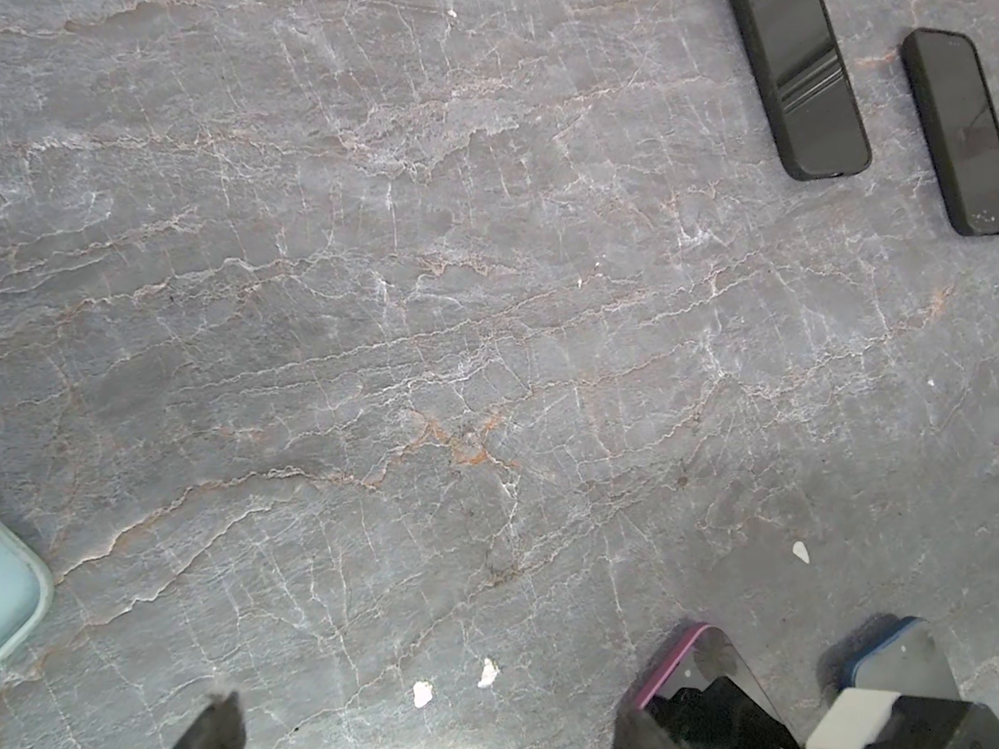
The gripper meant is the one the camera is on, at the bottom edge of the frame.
**Question:** Shift needed to aim at the dark phone near [797, 62], excluding any forward motion?
a) 0.243 m to the right, 0.099 m up b) 0.243 m to the left, 0.099 m down c) 0.243 m to the right, 0.099 m down d) 0.243 m to the left, 0.099 m up
**Answer:** a) 0.243 m to the right, 0.099 m up

**Question:** How far does the hand have to reach forward to get level with the dark phone near [797, 62]?
a) 1.239 m b) 0.364 m c) 0.824 m d) 0.548 m
**Answer:** b) 0.364 m

